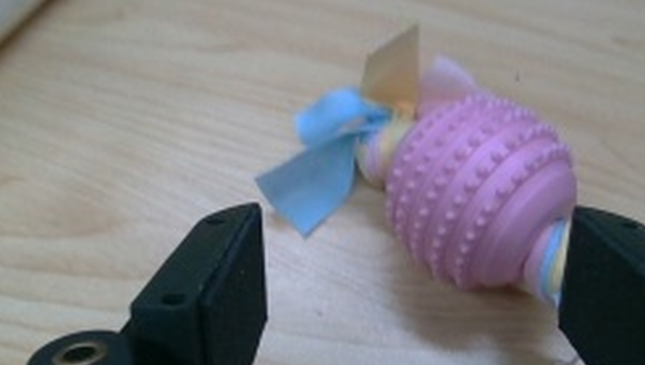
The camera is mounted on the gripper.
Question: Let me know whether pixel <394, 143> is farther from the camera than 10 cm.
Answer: yes

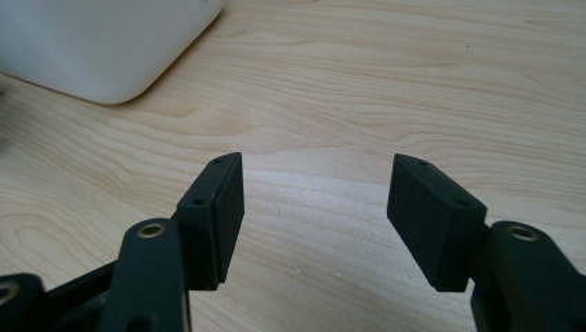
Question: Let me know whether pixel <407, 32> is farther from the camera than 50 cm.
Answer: no

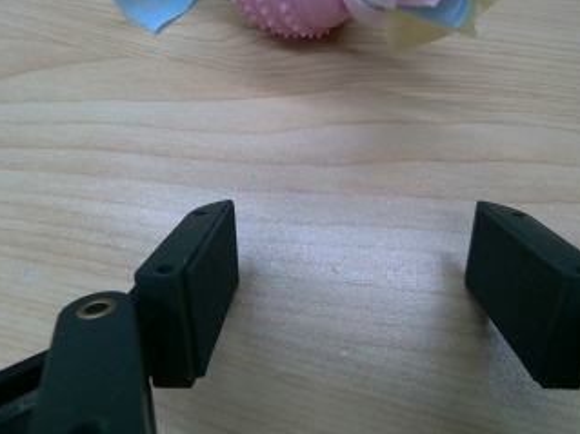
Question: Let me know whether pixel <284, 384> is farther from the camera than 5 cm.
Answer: yes

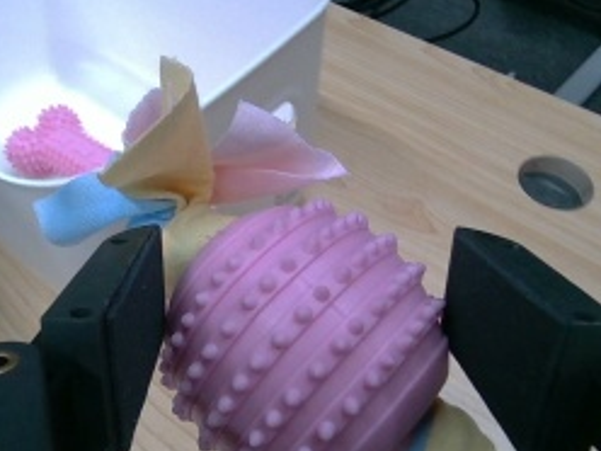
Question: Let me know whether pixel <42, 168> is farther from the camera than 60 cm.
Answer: no

